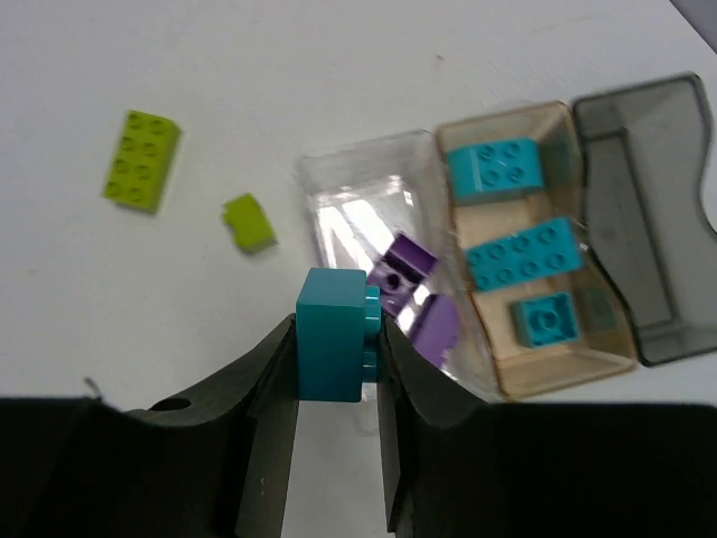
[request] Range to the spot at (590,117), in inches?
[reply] 11.0
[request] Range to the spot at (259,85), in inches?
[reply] 12.6
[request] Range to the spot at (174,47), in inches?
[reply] 12.6
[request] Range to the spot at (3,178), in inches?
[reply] 12.3
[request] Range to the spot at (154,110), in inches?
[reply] 12.5
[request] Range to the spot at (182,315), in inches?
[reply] 12.0
